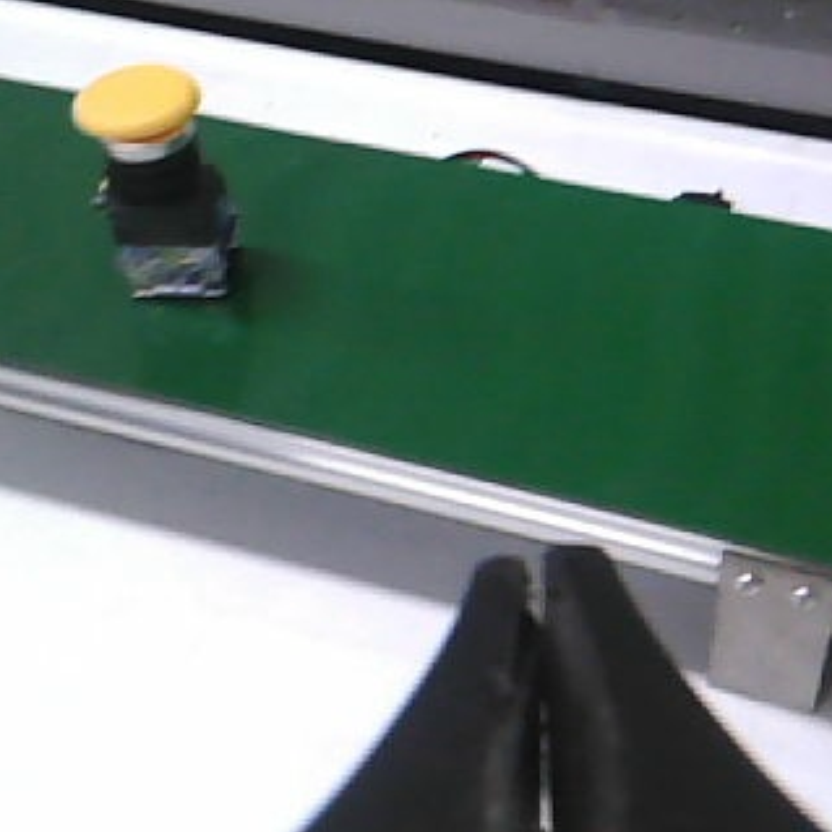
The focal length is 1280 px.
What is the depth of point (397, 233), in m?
0.46
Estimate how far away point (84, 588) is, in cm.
43.9
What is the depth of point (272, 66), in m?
0.67
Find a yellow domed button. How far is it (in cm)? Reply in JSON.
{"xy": [136, 103], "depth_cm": 40.1}
